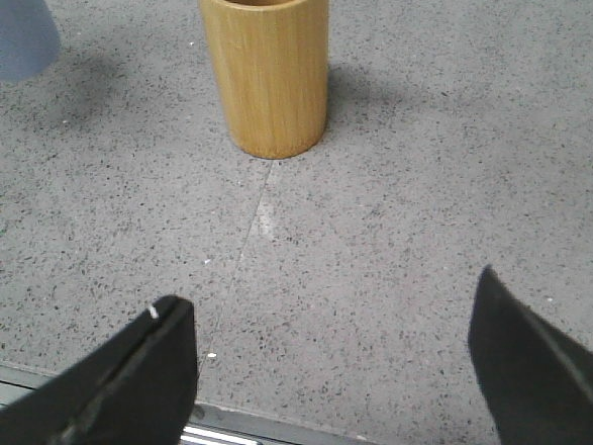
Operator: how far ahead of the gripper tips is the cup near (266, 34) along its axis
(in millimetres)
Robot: 202 mm.
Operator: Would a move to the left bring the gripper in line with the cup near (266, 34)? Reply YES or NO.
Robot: YES.
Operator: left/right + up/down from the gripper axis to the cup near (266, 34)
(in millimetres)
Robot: 36 mm left, 54 mm up.
